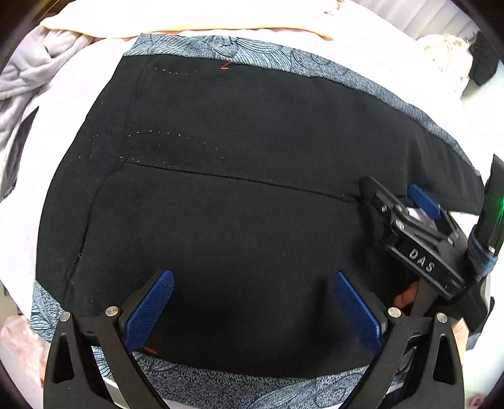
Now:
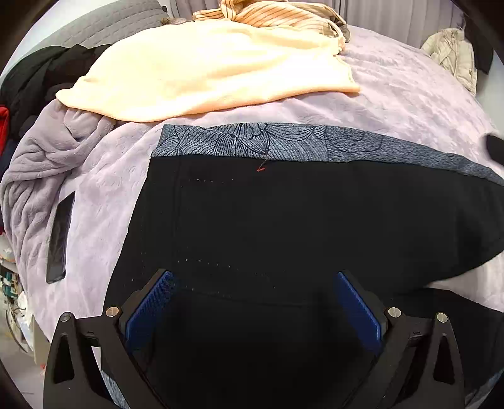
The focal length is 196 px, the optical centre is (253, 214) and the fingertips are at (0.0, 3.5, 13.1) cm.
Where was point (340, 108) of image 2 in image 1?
[311, 44]
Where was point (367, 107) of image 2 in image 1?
[338, 49]
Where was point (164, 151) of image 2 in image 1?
[136, 51]
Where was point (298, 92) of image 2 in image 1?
[274, 26]
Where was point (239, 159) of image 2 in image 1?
[206, 60]
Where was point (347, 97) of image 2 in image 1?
[321, 38]
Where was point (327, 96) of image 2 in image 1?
[302, 33]
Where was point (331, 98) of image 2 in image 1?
[305, 36]
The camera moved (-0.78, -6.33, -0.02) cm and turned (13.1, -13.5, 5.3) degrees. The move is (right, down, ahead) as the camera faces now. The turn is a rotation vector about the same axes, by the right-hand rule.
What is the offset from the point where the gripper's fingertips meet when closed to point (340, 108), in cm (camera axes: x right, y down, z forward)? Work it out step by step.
In image 1: (311, 44)
Lens distortion: too large to triangulate
Estimated depth ≈ 21.3 cm
Right of the camera ≈ 11.5 cm
Down from the camera ≈ -14.1 cm
From the fingertips = (right, down, depth) − fingertips = (11.5, -14.1, 21.3) − (0.0, 3.5, 13.1) = (11.5, -17.6, 8.2) cm
Between the fingers? no
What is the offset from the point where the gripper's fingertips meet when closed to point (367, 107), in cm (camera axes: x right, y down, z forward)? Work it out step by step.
In image 1: (338, 49)
Lens distortion: too large to triangulate
Estimated depth ≈ 21.3 cm
Right of the camera ≈ 16.2 cm
Down from the camera ≈ -15.4 cm
From the fingertips = (right, down, depth) − fingertips = (16.2, -15.4, 21.3) − (0.0, 3.5, 13.1) = (16.2, -18.9, 8.2) cm
Between the fingers? no
